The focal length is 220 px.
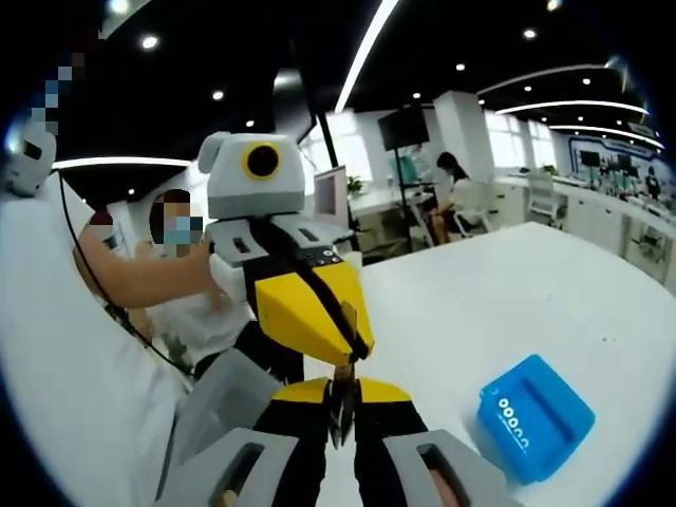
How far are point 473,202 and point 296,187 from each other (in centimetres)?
225.7

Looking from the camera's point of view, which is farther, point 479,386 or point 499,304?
point 499,304

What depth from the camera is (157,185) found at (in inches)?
158.97

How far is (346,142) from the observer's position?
4092 mm

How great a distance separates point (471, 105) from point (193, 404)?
4.971 m

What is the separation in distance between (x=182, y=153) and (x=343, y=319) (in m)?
5.517

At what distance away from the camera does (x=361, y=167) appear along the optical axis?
4.309 meters

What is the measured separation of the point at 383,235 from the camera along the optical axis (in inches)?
113.36

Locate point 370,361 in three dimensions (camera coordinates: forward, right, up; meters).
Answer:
(0.394, 0.055, -0.170)

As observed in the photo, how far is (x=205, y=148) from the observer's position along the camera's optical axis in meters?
0.133

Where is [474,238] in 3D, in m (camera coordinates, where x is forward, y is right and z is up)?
(0.796, 0.550, 0.135)

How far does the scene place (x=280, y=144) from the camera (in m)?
0.138

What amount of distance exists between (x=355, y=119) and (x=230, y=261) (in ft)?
16.353

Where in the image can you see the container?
[533, 417]

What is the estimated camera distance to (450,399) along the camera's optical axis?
27.0 cm

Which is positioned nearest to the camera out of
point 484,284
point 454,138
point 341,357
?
point 341,357

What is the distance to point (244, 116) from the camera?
3.135 metres

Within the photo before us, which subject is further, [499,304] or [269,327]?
[499,304]
